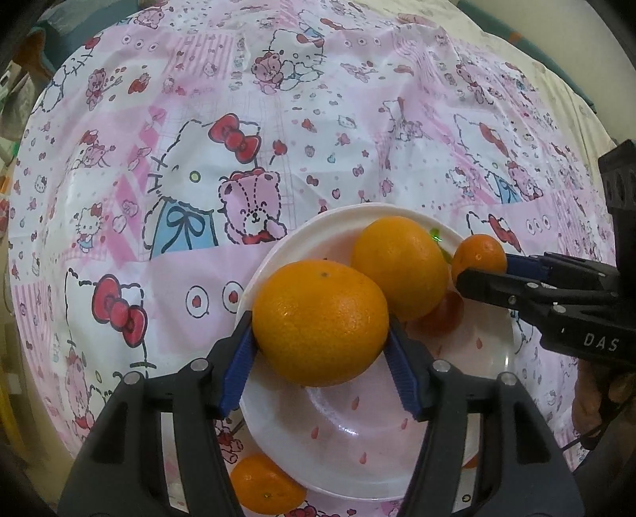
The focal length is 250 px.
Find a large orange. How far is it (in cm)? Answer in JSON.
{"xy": [321, 316], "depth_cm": 9.0}
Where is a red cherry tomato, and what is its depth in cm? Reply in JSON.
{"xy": [442, 320], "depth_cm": 14.3}
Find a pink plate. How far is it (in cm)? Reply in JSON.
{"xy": [348, 440], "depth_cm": 11.7}
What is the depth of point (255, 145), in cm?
17.4
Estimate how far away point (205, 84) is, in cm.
20.2
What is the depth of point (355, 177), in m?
0.173
